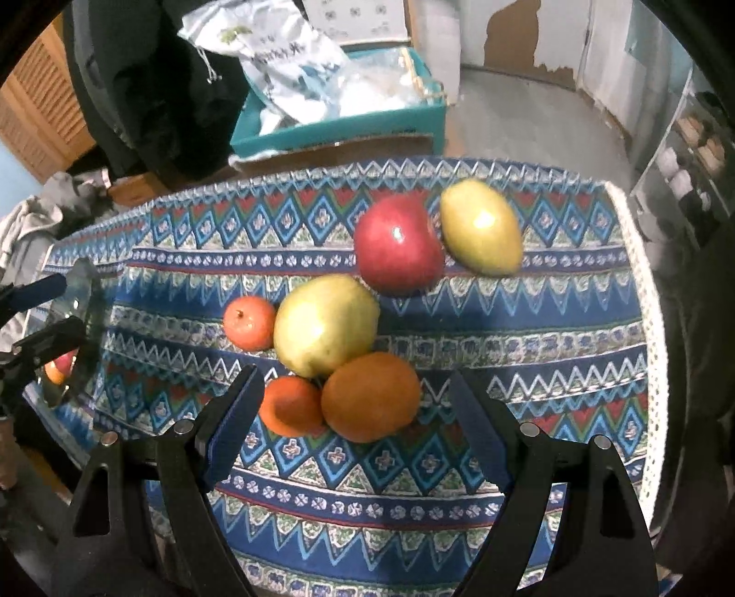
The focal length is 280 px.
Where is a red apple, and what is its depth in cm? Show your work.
Location: (399, 251)
Opposite edges: (376, 203), (414, 292)
Size in the image = √((414 − 376)² + (292 − 203)²) = 97 px
Physical size ≈ 6.7 cm
Depth = focal length × physical size ÷ size in the image = 280 × 6.7 ÷ 97 = 19.3 cm
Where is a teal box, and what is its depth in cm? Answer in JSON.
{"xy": [425, 119], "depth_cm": 35.1}
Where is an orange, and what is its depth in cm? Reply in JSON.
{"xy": [371, 397], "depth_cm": 15.2}
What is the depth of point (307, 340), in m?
0.172
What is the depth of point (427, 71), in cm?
37.0
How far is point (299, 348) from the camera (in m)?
0.174
